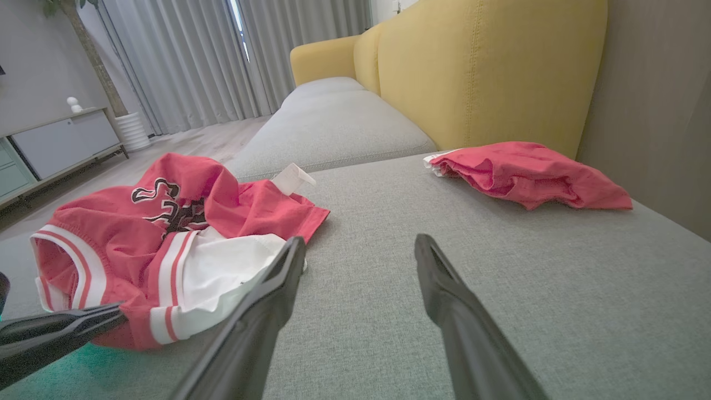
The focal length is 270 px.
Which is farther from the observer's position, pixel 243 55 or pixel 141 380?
pixel 243 55

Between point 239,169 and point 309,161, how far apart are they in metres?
0.175

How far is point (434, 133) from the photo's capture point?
0.725 meters

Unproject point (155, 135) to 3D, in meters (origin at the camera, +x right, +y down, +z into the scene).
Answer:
(-2.577, -1.112, 3.453)

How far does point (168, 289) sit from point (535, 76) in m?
0.686

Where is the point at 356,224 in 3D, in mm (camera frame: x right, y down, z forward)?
(1, 3, 298)

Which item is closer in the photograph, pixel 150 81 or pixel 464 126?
pixel 464 126

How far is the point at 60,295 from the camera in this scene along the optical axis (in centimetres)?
21.7

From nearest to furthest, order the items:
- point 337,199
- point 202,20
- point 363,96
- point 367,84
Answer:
point 337,199 < point 363,96 < point 367,84 < point 202,20

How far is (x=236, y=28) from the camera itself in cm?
303.9

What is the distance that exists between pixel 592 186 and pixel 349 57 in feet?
8.729

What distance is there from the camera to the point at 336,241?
0.278 metres

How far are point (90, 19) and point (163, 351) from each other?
424.5 cm

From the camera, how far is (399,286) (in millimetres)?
223

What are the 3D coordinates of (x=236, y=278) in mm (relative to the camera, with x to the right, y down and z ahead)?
(-101, 48, 233)

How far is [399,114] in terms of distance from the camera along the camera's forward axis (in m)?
0.879

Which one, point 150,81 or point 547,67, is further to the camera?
point 150,81

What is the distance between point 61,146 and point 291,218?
9.003 feet

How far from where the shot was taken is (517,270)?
0.736 feet

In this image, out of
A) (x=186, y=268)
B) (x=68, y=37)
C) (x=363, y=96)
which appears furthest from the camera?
(x=68, y=37)

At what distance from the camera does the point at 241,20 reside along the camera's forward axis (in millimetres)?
3001

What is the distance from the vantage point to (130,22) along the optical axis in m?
2.894

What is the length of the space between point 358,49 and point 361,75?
8.25 inches
